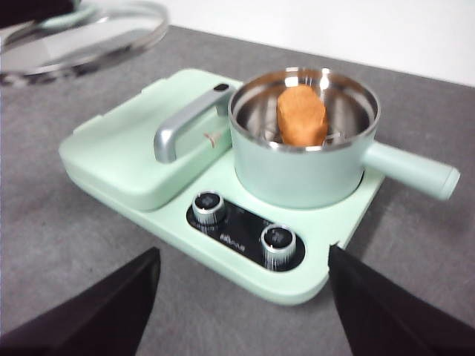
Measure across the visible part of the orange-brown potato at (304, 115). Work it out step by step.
True size ≈ 5.3 cm
Edge pixels: (277, 119), (326, 112)
Apparent size = √((326 − 277)² + (119 − 112)²) = 49 px
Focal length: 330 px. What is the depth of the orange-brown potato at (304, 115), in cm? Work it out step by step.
Distance from the camera = focal length × true size / apparent size = 330 × 5.3 / 49 = 35.7 cm
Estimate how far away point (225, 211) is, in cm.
35.8
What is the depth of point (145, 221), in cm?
36.8
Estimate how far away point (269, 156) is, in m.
0.32
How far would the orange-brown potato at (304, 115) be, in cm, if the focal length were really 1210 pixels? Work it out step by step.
Distance from the camera = focal length × true size / apparent size = 1210 × 5.3 / 49 = 130.9 cm
